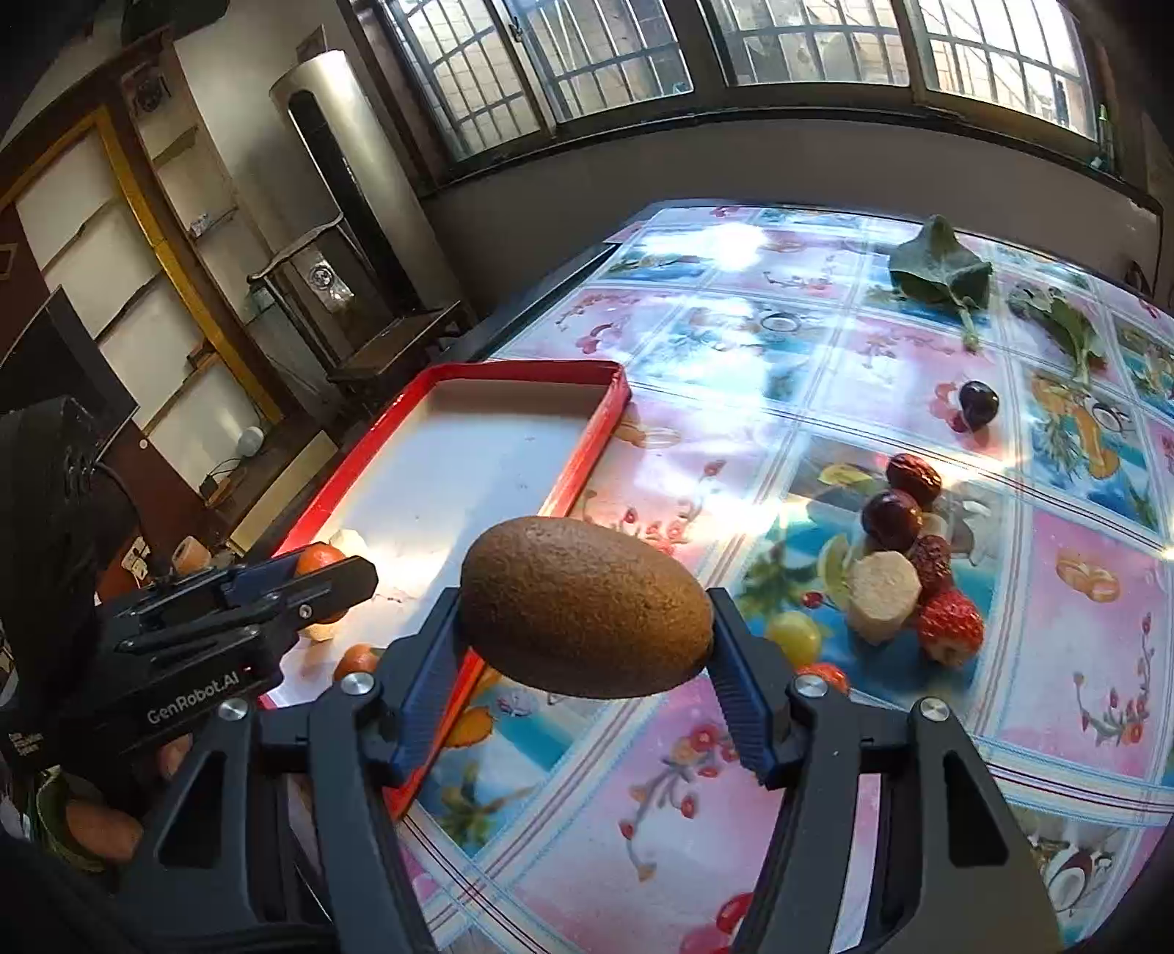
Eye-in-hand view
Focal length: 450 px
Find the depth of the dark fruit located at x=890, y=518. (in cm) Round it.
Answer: 16 centimeters
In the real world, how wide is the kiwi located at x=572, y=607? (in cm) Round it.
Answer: 4 centimeters
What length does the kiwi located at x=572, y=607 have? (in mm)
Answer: 59 millimeters
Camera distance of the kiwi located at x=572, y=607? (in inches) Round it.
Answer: 4 inches
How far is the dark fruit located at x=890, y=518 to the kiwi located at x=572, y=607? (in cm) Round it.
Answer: 15 centimeters
